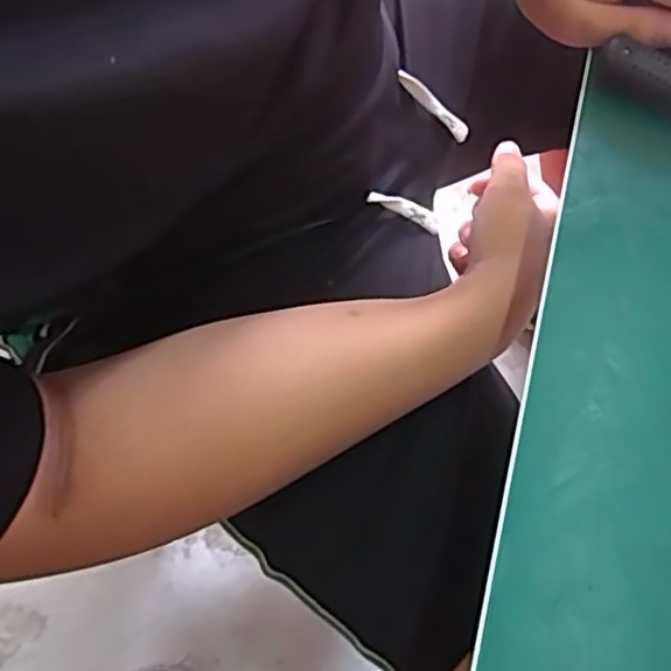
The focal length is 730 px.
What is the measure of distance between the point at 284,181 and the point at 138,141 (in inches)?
4.49

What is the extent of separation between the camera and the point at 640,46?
1.105 feet

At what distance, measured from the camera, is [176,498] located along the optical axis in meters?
0.401

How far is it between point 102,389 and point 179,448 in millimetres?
50

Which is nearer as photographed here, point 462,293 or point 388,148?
point 462,293

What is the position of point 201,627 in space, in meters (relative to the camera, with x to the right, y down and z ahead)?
(-0.139, 0.326, 0.996)

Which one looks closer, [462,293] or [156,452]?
[156,452]

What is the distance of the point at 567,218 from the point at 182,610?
2.685ft

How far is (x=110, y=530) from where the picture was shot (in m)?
0.395

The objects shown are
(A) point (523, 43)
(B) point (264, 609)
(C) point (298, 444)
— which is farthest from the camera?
(B) point (264, 609)

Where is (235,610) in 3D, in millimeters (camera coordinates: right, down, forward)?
(-102, 312, 996)

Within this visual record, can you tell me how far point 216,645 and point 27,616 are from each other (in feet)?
0.721

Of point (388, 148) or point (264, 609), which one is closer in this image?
point (388, 148)

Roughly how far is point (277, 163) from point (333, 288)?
11.3cm

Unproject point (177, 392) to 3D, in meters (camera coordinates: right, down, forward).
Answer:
(-0.070, 0.022, 0.386)

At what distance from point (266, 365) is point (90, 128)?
0.162 meters

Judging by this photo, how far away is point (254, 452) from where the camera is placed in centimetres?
40.4

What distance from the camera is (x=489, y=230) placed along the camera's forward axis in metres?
0.437

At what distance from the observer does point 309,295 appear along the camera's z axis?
0.479m

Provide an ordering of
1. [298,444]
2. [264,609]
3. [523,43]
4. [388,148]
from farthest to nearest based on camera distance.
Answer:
1. [264,609]
2. [523,43]
3. [388,148]
4. [298,444]

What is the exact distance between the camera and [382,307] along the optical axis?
1.383 feet

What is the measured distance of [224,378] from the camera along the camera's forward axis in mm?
392

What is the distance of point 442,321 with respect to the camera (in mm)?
419
